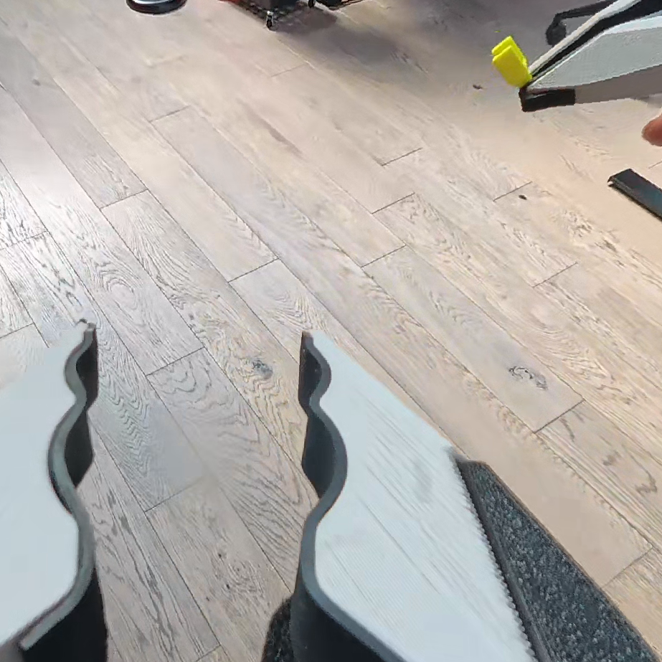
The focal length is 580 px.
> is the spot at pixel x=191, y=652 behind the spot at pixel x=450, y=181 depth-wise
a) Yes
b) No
b)
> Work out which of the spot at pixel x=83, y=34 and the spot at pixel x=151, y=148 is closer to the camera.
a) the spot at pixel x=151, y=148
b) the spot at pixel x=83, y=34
a)
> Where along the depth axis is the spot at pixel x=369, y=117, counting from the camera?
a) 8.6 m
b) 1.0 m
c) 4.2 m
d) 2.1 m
d)
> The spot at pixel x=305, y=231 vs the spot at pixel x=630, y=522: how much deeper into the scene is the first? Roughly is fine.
0.4 m
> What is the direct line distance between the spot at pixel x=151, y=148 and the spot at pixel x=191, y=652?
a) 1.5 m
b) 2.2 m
a)
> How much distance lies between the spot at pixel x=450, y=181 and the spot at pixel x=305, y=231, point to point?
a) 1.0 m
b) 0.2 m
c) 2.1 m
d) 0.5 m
d)
